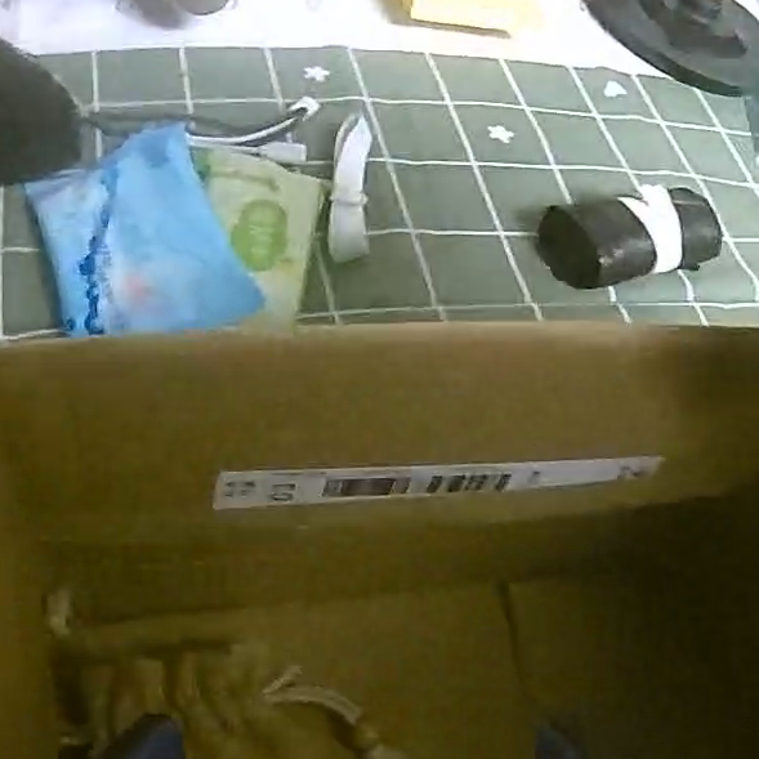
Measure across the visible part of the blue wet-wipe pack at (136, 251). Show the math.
Real span ≈ 7.3 cm
Edge pixels: (55, 288), (215, 215)
Span in the image = √((215 - 55)² + (288 - 215)²) = 176 px
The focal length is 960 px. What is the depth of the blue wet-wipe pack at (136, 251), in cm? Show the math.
Depth = focal length × real span / span in the image = 960 × 7.3 / 176 = 39.8 cm
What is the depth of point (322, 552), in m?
0.292
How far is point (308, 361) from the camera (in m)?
0.206
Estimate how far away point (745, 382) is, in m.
0.248
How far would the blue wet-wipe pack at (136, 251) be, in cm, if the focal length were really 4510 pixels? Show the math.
Depth = focal length × real span / span in the image = 4510 × 7.3 / 176 = 187.1 cm
